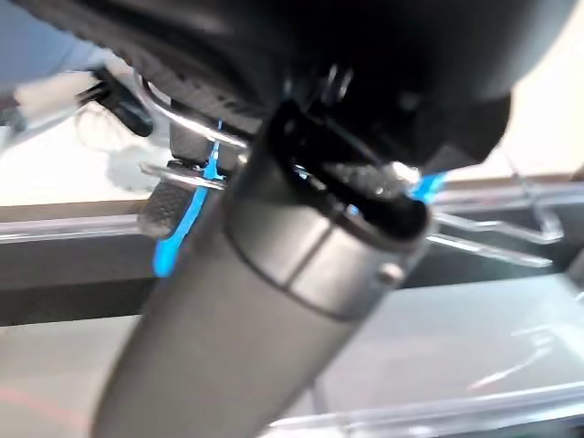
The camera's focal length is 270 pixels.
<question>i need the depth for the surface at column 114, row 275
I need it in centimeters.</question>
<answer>~60.6 cm</answer>
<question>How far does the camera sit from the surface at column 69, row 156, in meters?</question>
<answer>~0.558 m</answer>
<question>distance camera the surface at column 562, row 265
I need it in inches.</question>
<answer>~29.4 in</answer>
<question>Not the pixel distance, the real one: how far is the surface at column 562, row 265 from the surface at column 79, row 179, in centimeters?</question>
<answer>~124.2 cm</answer>
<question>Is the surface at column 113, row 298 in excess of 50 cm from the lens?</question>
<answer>yes</answer>
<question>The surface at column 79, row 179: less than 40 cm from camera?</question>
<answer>no</answer>
